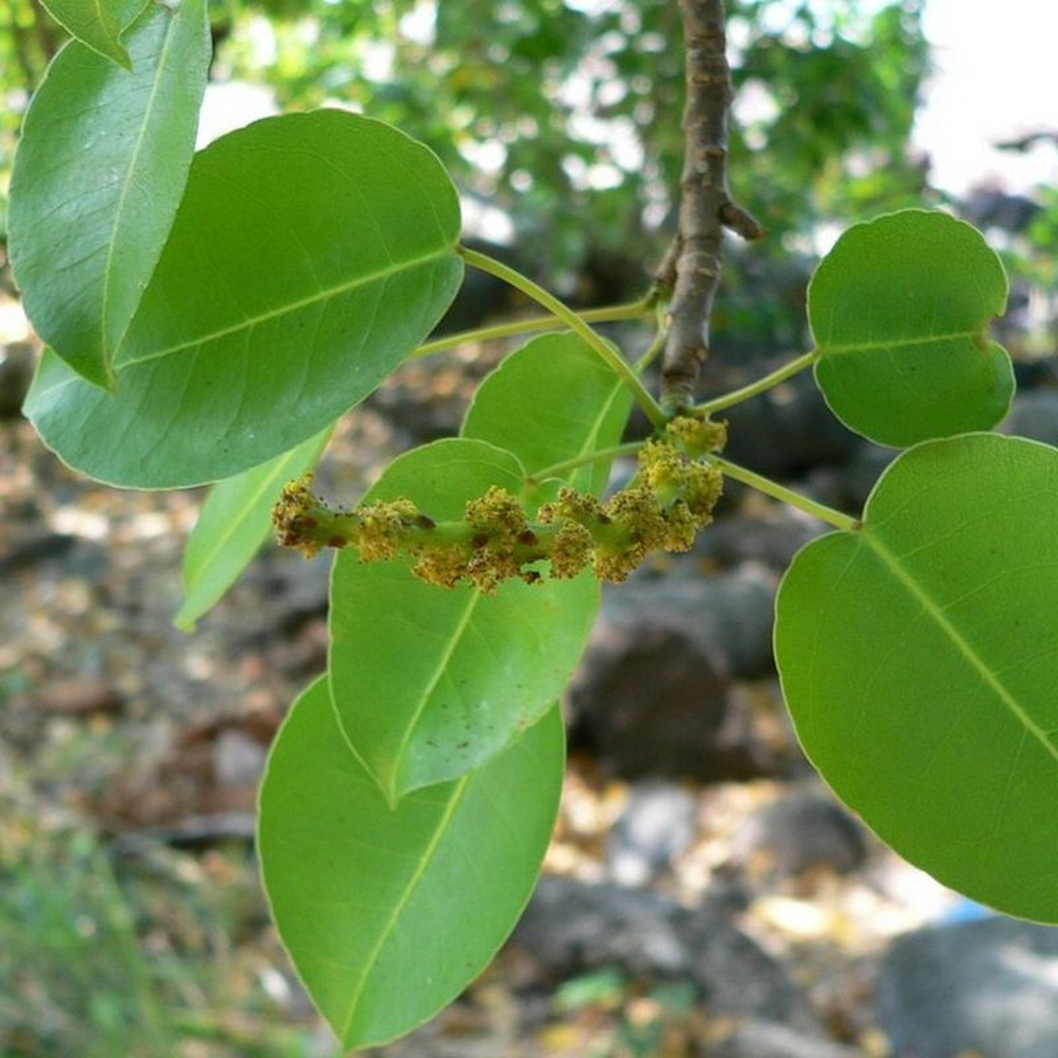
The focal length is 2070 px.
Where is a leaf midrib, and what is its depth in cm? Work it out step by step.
Pixel: (290, 306)
Edge pixels: (115, 369), (451, 247)
Span in pixels = sqrt((451 - 115)**2 + (369 - 247)**2) = 357 px
Actual span ~ 5.3 cm
Depth = focal length * actual span / span in pixels = 2070 * 5.3 / 357 = 30.7 cm
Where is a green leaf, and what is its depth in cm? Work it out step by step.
Pixel: (265, 304)
Edge pixels: (86, 471), (423, 150)
Span in pixels = sqrt((423 - 86)**2 + (471 - 150)**2) = 465 px
Actual span ~ 6.9 cm
Depth = focal length * actual span / span in pixels = 2070 * 6.9 / 465 = 30.7 cm
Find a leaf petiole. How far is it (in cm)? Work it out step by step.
Pixel: (536, 324)
Edge pixels: (411, 353), (650, 306)
Span in pixels = sqrt((650 - 411)**2 + (353 - 306)**2) = 244 px
Actual span ~ 4.3 cm
Depth = focal length * actual span / span in pixels = 2070 * 4.3 / 244 = 36.5 cm
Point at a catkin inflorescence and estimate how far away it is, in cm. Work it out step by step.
Pixel: (524, 540)
Edge pixels: (286, 544), (718, 496)
Span in pixels = sqrt((718 - 286)**2 + (544 - 496)**2) = 435 px
Actual span ~ 6.0 cm
Depth = focal length * actual span / span in pixels = 2070 * 6.0 / 435 = 28.6 cm
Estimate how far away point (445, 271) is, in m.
0.312
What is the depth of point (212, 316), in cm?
30.4
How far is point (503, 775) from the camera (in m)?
0.370
